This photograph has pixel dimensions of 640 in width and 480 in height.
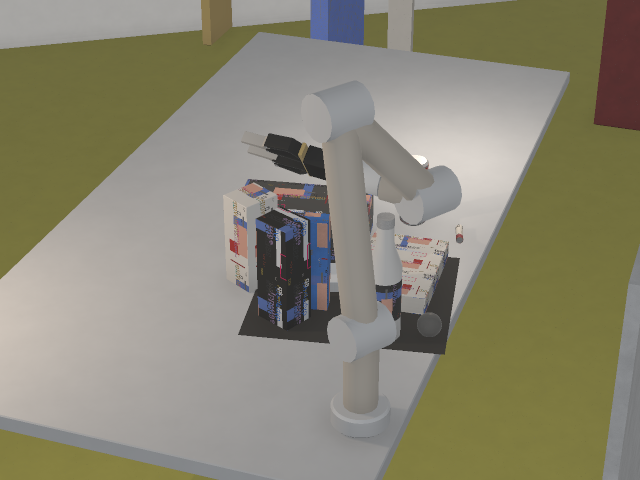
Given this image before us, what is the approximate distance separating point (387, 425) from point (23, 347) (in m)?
0.652

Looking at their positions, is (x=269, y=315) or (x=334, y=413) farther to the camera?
(x=269, y=315)

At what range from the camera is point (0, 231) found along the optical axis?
4246 mm

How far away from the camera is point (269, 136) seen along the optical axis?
2105 millimetres

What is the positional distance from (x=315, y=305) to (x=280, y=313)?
86 mm

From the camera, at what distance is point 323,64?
3391mm

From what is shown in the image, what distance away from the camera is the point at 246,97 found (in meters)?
3.218

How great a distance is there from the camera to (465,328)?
3.775 meters

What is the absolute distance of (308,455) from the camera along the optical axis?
2.071 metres

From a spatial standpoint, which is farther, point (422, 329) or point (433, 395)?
point (433, 395)

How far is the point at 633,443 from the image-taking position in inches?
82.14

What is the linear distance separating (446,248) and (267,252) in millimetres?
398

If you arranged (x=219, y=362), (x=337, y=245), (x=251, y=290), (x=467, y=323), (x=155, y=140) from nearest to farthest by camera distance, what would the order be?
1. (x=337, y=245)
2. (x=219, y=362)
3. (x=251, y=290)
4. (x=155, y=140)
5. (x=467, y=323)

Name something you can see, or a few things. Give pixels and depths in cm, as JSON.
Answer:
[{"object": "box", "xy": [320, 260], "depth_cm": 236.8}]

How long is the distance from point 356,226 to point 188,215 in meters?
0.819

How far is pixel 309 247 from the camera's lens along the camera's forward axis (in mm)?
2326

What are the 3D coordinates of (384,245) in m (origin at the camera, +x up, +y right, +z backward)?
(-0.009, 0.107, -2.252)

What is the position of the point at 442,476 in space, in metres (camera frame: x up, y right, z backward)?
(-0.563, 0.291, -3.230)
